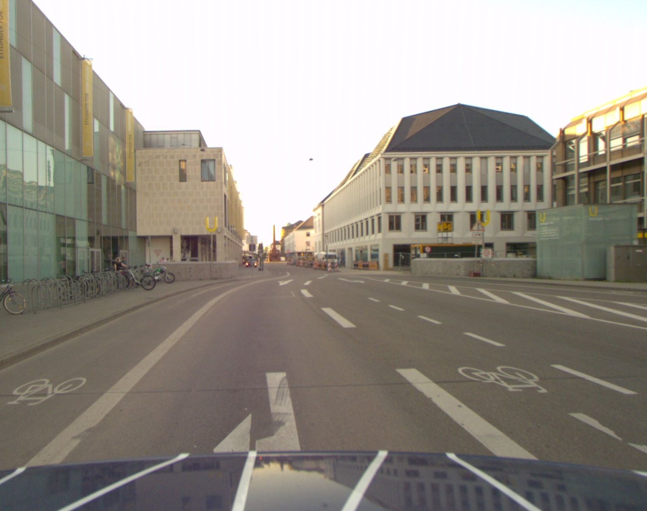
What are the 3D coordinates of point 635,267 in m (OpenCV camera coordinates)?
(15.02, 0.61, 22.41)

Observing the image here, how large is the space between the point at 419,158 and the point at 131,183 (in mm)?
32094

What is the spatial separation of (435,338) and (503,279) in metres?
18.0

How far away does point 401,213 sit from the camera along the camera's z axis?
4599 cm

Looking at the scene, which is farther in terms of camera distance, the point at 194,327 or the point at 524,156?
the point at 524,156

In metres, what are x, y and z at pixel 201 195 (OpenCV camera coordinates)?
(-14.05, -6.74, 41.73)

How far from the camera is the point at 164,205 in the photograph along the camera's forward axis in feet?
135

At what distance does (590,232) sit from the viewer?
23.3m

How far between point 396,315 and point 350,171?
209ft

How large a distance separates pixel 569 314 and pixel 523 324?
239 centimetres

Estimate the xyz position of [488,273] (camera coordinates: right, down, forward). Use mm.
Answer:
(9894, 1162, 26488)

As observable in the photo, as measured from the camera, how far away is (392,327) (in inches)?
339

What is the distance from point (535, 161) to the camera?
159ft

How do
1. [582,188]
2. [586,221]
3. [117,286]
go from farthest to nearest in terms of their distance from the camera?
[582,188]
[586,221]
[117,286]

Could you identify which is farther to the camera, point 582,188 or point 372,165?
point 372,165

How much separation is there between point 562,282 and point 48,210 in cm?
3021

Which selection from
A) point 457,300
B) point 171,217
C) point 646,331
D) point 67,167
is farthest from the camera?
point 171,217

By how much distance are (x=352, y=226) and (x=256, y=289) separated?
4282 cm

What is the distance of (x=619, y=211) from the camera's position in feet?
77.4

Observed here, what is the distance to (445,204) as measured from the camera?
153 ft

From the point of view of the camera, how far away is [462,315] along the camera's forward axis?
10237mm

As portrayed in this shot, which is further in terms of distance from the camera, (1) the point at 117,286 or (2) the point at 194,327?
(1) the point at 117,286

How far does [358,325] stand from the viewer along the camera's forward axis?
8.93 metres
